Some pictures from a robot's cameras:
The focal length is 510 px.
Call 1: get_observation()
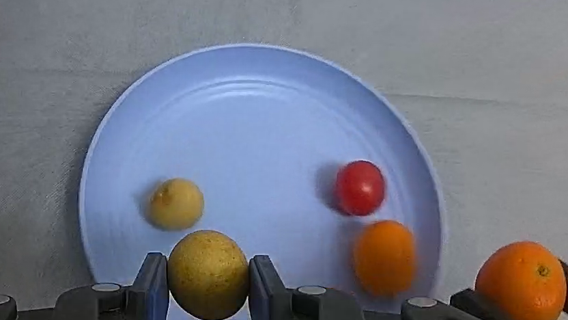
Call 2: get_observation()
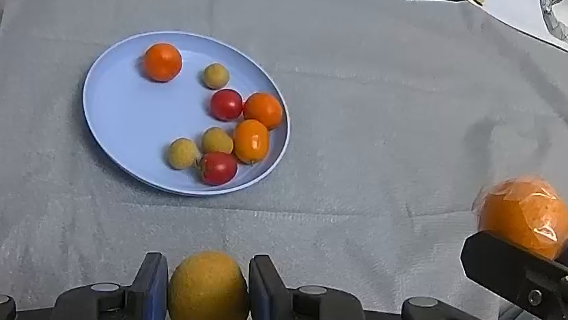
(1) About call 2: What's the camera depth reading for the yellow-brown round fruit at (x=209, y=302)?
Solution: Roughly 0.125m.
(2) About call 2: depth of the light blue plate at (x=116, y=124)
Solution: The light blue plate at (x=116, y=124) sits about 0.451m away.
